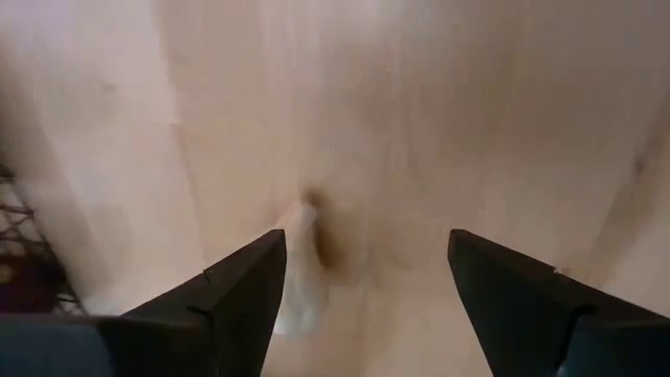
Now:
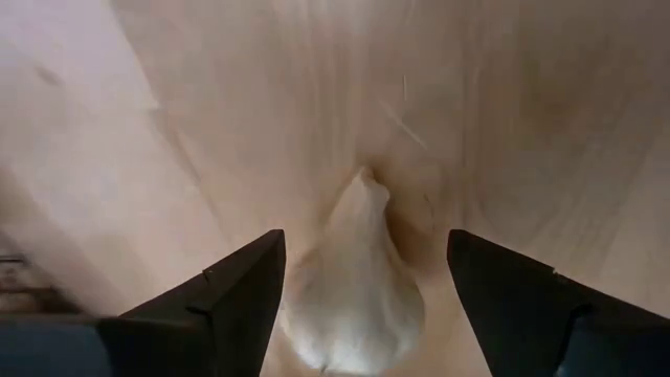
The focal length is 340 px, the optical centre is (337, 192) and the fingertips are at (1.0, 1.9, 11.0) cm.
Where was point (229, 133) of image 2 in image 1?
[221, 149]
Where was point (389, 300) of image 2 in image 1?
[307, 295]
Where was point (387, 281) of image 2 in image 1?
[309, 280]
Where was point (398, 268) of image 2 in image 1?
[318, 272]
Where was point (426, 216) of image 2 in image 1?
[344, 236]
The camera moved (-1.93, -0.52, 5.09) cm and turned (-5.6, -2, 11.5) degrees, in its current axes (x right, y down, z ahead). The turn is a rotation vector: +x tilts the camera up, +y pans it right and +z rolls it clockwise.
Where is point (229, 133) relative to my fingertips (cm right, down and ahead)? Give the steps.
In image 1: (221, 149)
Lens distortion: small
With the camera's turn undone = (221, 149) rotated by (5.6, 2, -11.5) degrees = (223, 139)
Disparity in x = 223 - 229 = -6 px, too small to triangulate
Depth ≈ 11.3 cm
Right of the camera = (x - centre x) × depth / focal length = (229 - 337) × 11.3 / 340 = -3.6 cm
Down from the camera = (y - centre y) × depth / focal length = (133 - 192) × 11.3 / 340 = -2.0 cm
From the fingertips = (right, down, depth) - fingertips = (-3.6, -2.0, 11.3) - (1.0, 1.9, 11.0) = (-4.6, -3.9, 0.3) cm
Would the fingertips close on that exact spot? no
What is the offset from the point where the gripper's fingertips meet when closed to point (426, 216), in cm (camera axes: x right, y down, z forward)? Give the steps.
In image 1: (344, 236)
Lens distortion: small
With the camera's turn undone = (344, 236) rotated by (5.6, 2, -11.5) degrees = (361, 199)
Disparity in x = 361 - 426 = -65 px
Pixels from centre = 361 - 337 = 24 px
Depth = (focal length × move right - pixels from centre × move ahead) / disparity = (340 × (-1.93) - 24 × 5.09) / (-65) = (-656.2 - 122.16) / (-65) = -778.36 / (-65) = 12.0 cm
Right of the camera = (x - centre x) × depth / focal length = (426 - 337) × 12.0 / 340 = 3.1 cm
Down from the camera = (y - centre y) × depth / focal length = (216 - 192) × 12.0 / 340 = 0.8 cm
From the fingertips = (right, down, depth) - fingertips = (3.1, 0.8, 12.0) - (1.0, 1.9, 11.0) = (2.1, -1.1, 1.0) cm
Would the fingertips close on that exact spot? maybe
